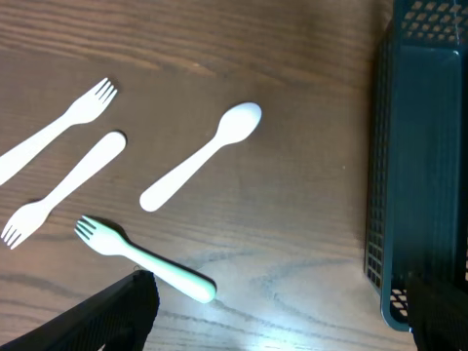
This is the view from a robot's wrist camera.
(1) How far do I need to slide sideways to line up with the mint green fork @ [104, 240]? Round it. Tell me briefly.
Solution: Around 0.17 m left.
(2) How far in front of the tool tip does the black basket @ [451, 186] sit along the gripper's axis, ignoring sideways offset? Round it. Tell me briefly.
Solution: About 0.24 m, forward only.
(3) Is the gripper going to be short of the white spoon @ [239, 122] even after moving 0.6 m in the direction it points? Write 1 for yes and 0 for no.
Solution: 0
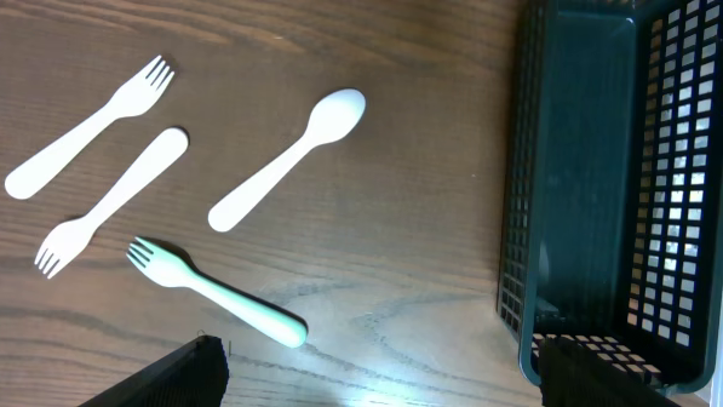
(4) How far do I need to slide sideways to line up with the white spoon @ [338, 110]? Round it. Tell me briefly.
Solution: Around 0.03 m left.
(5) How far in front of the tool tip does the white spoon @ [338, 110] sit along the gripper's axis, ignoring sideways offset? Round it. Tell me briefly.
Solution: About 0.25 m, forward only.
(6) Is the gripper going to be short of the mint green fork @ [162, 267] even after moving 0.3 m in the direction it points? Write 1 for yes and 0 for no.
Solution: 0
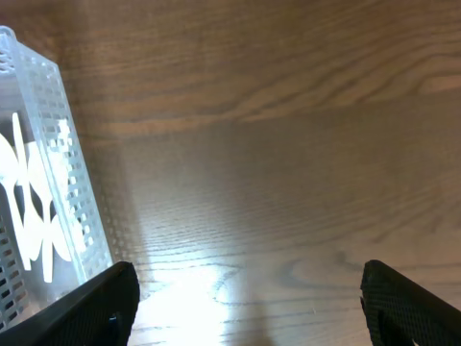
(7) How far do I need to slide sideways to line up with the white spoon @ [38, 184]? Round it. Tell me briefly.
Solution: Around 0.24 m left.
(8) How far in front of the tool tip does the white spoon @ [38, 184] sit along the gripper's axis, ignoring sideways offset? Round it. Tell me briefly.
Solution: About 0.24 m, forward only.
